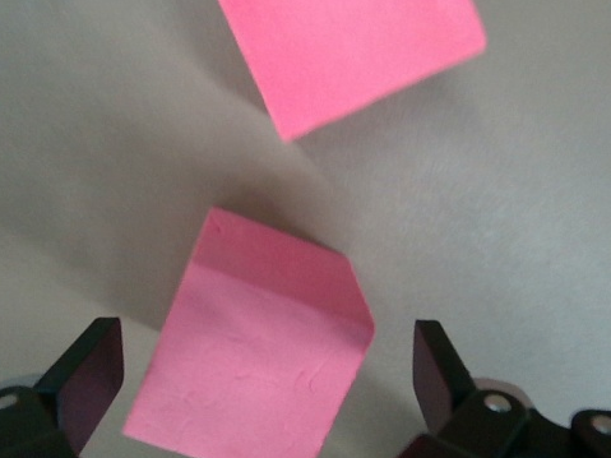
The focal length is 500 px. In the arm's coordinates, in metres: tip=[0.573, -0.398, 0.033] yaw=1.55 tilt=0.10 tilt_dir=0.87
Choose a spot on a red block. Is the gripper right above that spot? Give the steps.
Red block: pixel (258, 361)
Where the gripper would land: (267, 348)
Offset right in the picture ≈ -0.003 m
Offset up in the picture ≈ 0.006 m, after correcting for the viewing angle (in raw pixels, the point is below the landing spot)
Picture right, in the arm's axes = (cos(yaw), sin(yaw)) = (cos(1.55), sin(1.55)) = (0.021, 1.000)
Picture up, in the arm's axes = (-sin(yaw), cos(yaw)) = (-1.000, 0.021)
Move = offset right × picture right + offset up × picture up = -0.003 × (0.021, 1.000) + 0.006 × (-1.000, 0.021) = (-0.006, -0.003) m
Goal = tip + move = (0.573, -0.398) + (-0.006, -0.003) = (0.567, -0.401) m
Length of the move = √((-0.006)² + (-0.003)²) = 0.007 m
Lined up (within 0.02 m)? 0.007 < 0.02, so yes
